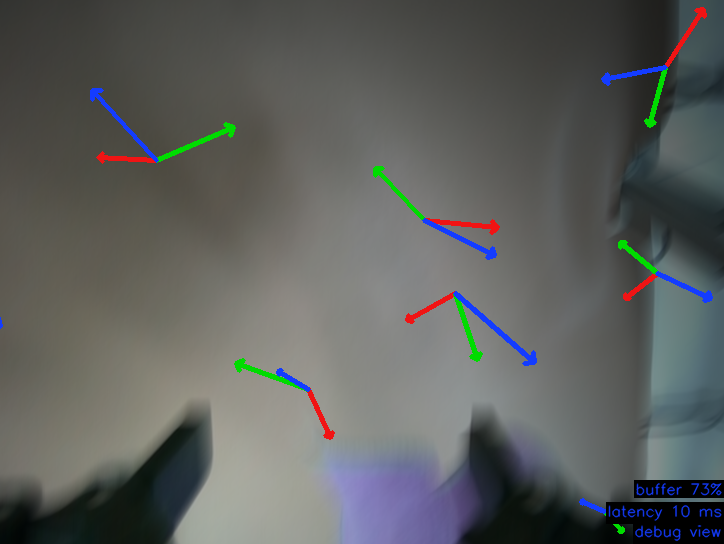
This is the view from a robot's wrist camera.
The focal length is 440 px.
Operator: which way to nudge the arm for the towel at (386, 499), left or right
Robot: Right.
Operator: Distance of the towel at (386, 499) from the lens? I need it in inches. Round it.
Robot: ~7 inches.
